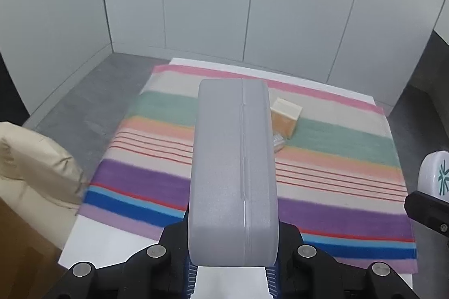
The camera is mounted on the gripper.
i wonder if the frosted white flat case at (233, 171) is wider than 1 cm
Yep
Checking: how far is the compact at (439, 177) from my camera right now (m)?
The camera is 0.117 m from the compact at (439, 177).
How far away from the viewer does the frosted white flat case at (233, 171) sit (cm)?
Looks like 8.1 cm.
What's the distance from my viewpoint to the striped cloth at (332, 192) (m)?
0.383 m or so.
